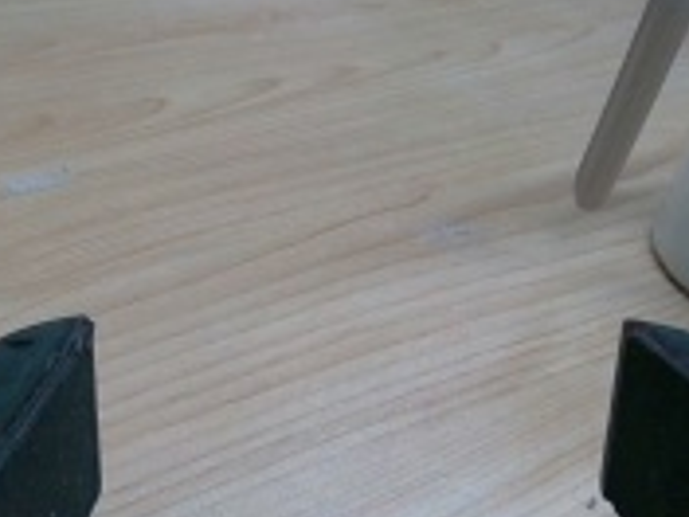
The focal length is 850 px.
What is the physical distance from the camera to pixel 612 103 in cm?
23.1

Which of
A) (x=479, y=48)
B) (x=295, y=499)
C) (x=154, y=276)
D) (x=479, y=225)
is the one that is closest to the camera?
(x=295, y=499)

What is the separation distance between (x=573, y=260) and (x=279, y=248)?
8.8 centimetres

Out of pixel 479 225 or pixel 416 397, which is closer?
pixel 416 397

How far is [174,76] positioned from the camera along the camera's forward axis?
0.329m

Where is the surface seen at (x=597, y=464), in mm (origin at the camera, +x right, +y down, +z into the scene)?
(56, 46, 191)

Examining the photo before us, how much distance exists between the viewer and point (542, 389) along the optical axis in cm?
20.9

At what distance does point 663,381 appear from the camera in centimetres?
9.2

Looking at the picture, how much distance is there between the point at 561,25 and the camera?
43.3cm

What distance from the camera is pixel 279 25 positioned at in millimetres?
386

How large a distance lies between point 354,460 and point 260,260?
0.247 feet

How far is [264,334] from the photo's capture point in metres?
0.212

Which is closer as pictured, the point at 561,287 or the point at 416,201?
the point at 561,287

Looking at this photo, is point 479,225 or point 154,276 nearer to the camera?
point 154,276

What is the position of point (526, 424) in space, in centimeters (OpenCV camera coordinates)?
(4.2, 3.9, 19.9)

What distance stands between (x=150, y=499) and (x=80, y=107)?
0.573 feet

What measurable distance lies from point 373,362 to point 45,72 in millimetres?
186

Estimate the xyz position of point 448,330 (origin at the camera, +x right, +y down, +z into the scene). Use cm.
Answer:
(2.6, 1.9, 22.4)

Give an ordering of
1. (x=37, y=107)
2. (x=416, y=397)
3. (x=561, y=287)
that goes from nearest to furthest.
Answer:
1. (x=416, y=397)
2. (x=561, y=287)
3. (x=37, y=107)

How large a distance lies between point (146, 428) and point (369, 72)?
21.4cm

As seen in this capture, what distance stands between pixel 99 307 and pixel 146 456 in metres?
0.052

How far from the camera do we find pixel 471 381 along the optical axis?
0.684 ft

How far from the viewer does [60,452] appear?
86 millimetres
